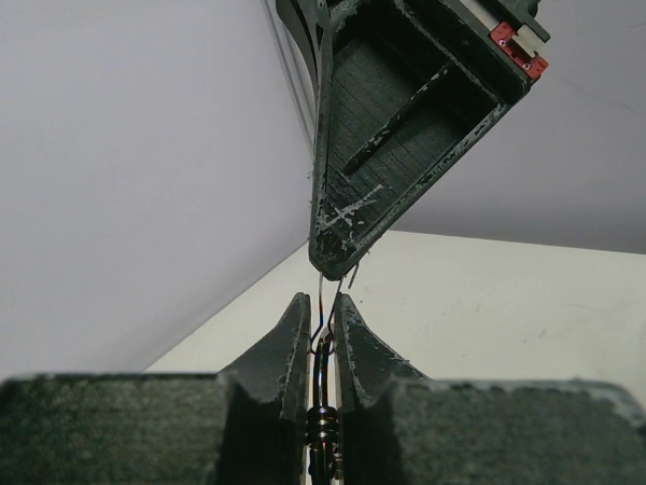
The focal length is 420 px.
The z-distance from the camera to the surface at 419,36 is 14.0 cm.
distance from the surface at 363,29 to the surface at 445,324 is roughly 49.9 cm
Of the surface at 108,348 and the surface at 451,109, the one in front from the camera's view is the surface at 451,109.
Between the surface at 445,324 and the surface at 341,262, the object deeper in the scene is the surface at 445,324.
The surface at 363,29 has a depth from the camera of 14.7 cm.
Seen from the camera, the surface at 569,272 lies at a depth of 59.9 cm.
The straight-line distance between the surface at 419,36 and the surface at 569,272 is 57.3 cm.
